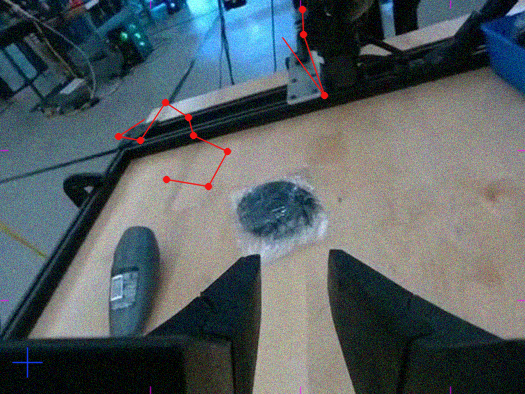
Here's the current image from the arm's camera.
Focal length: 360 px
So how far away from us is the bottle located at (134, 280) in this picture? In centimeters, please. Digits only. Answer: 32.9
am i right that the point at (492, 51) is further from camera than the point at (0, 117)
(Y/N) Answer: N.
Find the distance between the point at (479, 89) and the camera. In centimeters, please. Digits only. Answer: 41.5
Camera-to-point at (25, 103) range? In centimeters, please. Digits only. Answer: 495.1
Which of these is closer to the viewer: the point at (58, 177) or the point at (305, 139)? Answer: point at (305, 139)
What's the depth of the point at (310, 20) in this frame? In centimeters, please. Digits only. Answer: 43.8
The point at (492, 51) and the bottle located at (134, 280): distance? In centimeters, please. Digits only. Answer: 45.9
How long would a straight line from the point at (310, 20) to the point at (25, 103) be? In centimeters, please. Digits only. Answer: 576.5
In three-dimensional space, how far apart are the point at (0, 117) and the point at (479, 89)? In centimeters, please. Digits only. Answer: 602.0
